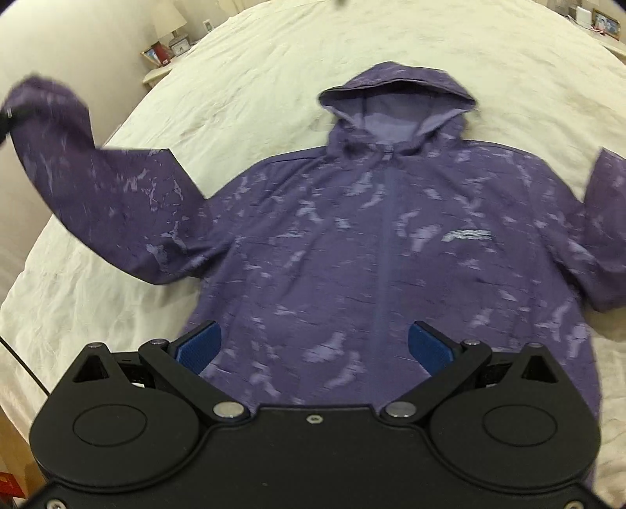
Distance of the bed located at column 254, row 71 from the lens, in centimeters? 60 cm or so.
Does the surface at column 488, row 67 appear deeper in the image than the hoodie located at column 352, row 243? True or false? true
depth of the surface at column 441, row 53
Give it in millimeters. Roughly 449 mm.
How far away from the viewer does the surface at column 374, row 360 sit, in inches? 9 in from the camera.
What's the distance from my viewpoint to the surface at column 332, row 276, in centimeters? About 27 cm.
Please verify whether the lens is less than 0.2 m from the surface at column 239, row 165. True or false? false
